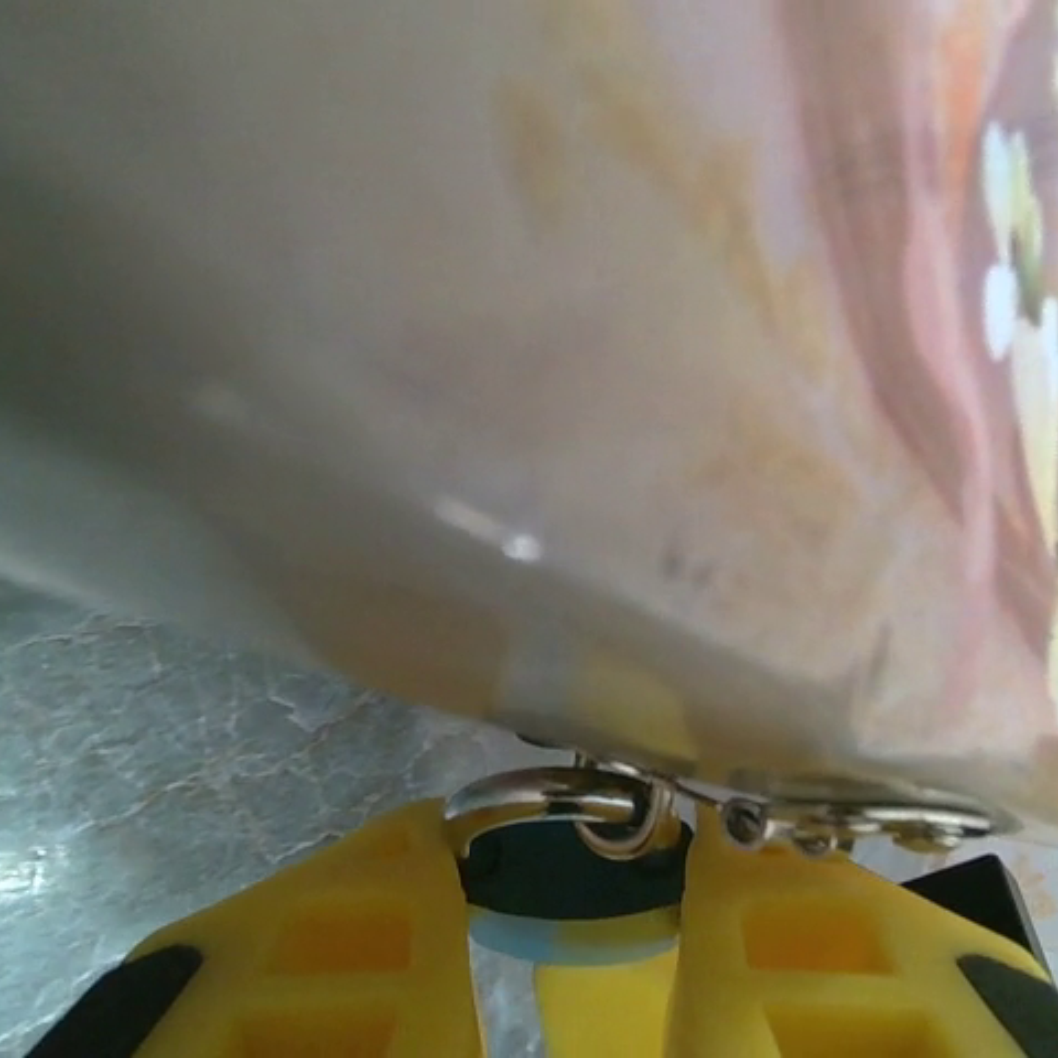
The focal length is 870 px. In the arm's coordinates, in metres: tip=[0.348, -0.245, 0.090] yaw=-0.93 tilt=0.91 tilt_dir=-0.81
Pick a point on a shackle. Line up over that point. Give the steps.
Shackle: at (571, 801)
Spot straight below the gripper: (210, 652)
Gap right in the picture ~ -0.005 m, after correcting for the viewing angle (in raw pixels, the point is right of the landing spot)
Gap up in the picture ~ 0.012 m, after correcting for the viewing angle (in raw pixels, the point is below the landing spot)
Picture right, in the arm's axes = (cos(yaw), sin(yaw)) = (cos(-0.93), sin(-0.93)) = (0.598, -0.802)
Picture up, in the arm's axes = (-sin(yaw), cos(yaw)) = (0.802, 0.598)
Move = gap right * picture right + gap up * picture up = -0.005 * (0.598, -0.802) + 0.012 * (0.802, 0.598) = (0.007, 0.011) m
New position = tip + move = (0.348, -0.245) + (0.007, 0.011) = (0.355, -0.234) m
Distance to move = sqrt(0.007**2 + 0.011**2) = 0.013 m
Lined up already (within 0.02 m)? 0.013 < 0.02, so yes
